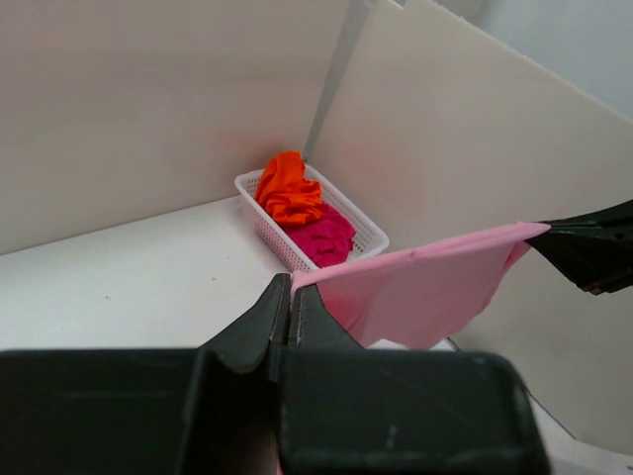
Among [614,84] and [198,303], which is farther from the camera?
[614,84]

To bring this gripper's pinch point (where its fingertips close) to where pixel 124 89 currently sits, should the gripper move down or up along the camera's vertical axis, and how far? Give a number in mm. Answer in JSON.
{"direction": "up", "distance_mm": 282}

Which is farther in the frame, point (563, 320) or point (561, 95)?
point (563, 320)

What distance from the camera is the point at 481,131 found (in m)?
0.804

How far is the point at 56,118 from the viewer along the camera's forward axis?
62.6 cm

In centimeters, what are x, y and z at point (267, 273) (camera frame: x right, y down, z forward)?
(-9.5, 7.4, 89.3)

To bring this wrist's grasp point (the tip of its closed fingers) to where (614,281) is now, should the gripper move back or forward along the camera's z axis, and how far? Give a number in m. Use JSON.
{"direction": "forward", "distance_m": 0.238}

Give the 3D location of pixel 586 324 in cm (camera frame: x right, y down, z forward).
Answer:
(55.5, 16.6, 77.0)

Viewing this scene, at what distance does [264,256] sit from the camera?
92.7 cm

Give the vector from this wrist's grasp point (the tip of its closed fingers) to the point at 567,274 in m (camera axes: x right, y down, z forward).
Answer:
(0.280, 0.019, 0.259)

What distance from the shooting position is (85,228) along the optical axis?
81.0 centimetres

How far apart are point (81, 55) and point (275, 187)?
52.7cm

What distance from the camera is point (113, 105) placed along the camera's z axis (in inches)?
26.67

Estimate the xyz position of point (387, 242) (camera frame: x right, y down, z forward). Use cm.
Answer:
(19.5, 0.4, 97.2)

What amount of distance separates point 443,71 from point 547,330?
599 mm

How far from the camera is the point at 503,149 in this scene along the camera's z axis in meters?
0.783

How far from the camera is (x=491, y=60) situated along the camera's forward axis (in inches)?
29.53

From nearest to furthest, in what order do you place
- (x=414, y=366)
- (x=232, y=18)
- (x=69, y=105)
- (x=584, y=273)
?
(x=414, y=366) < (x=584, y=273) < (x=69, y=105) < (x=232, y=18)

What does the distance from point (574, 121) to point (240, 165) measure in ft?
2.406

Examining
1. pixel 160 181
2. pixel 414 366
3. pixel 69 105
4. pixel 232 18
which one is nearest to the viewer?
pixel 414 366

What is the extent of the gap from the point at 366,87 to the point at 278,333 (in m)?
0.995

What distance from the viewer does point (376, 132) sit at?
100.2 cm

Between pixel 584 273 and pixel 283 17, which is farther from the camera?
pixel 283 17

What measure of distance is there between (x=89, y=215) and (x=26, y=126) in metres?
0.230

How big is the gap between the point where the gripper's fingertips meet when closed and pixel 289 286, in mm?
21

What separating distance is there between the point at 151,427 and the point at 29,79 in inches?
28.10

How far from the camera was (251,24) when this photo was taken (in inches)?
29.85
